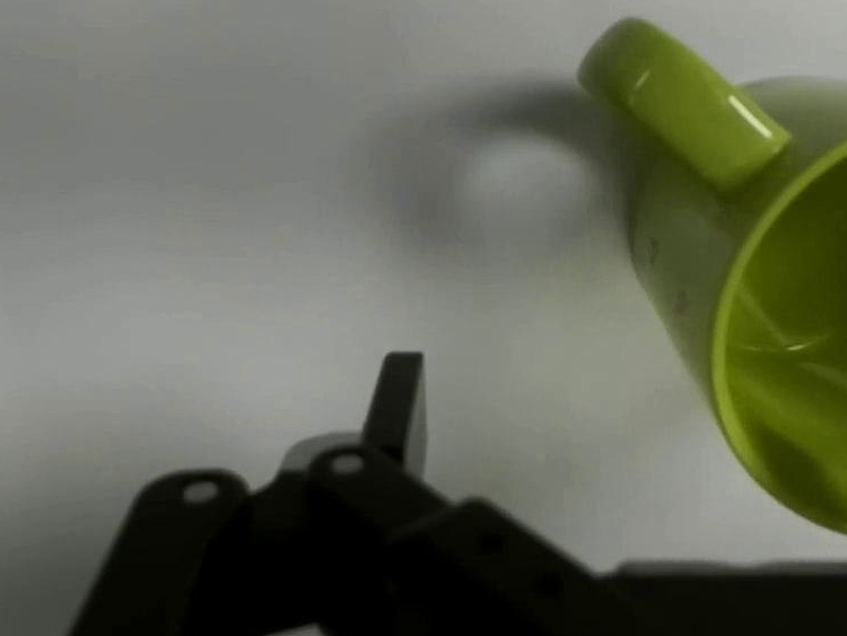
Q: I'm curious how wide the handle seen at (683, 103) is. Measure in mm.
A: Roughly 17 mm.
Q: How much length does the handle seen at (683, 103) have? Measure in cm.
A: Roughly 4.5 cm.
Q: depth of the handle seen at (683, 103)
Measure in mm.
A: Roughly 166 mm.
